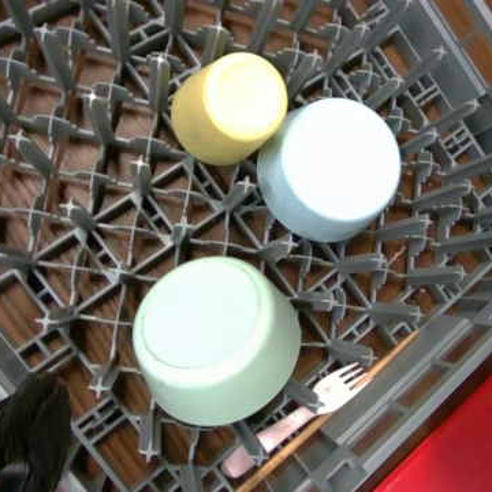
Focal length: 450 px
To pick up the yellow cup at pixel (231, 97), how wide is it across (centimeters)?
6.0 cm.
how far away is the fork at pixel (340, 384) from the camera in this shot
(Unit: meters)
0.347 m.
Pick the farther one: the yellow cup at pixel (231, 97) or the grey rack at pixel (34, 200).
The grey rack.
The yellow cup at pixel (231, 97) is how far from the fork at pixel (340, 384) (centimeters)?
22.7 cm.
